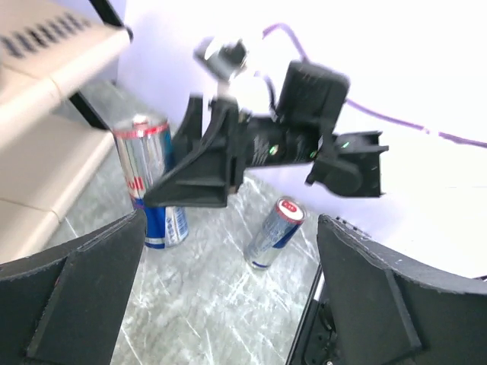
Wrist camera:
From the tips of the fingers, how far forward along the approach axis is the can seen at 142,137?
0.121 meters
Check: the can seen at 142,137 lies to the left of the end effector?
Yes
